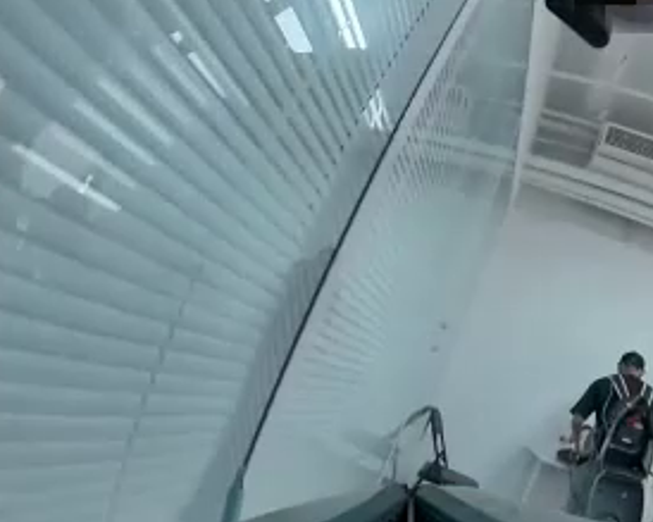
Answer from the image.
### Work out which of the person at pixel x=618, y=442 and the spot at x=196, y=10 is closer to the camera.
spot at x=196, y=10

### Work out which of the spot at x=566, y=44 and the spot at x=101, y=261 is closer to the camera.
spot at x=101, y=261

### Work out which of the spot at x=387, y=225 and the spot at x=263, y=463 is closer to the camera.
spot at x=263, y=463

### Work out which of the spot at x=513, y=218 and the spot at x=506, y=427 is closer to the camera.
spot at x=506, y=427

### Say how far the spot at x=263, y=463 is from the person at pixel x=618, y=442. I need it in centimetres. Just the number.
183.0

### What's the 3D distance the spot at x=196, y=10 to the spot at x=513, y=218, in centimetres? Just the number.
284.7

